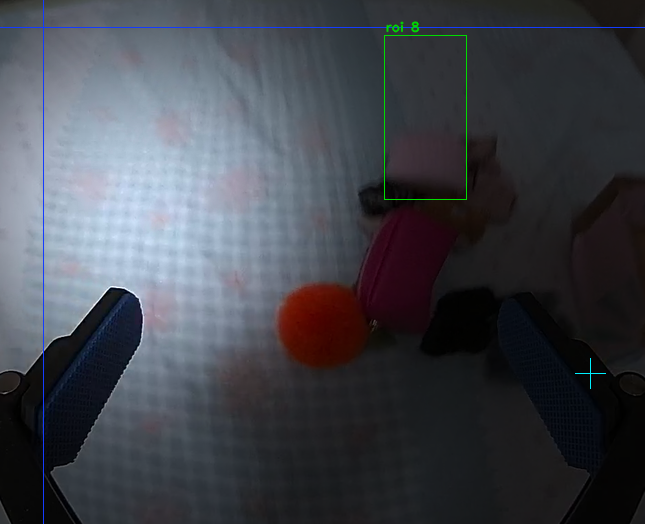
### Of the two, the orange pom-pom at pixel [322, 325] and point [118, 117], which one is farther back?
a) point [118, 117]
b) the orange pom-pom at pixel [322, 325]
a)

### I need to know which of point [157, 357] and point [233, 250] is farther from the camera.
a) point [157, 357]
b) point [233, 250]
b)

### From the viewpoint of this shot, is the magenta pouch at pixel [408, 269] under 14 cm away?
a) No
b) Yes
a)

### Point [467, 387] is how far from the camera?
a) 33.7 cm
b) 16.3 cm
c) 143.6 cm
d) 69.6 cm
a)

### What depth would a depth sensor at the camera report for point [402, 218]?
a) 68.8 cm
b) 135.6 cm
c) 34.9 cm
c)

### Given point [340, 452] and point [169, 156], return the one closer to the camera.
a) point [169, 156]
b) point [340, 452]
b)

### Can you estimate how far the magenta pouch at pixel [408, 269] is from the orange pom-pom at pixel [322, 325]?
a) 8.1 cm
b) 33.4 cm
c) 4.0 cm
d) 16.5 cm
a)

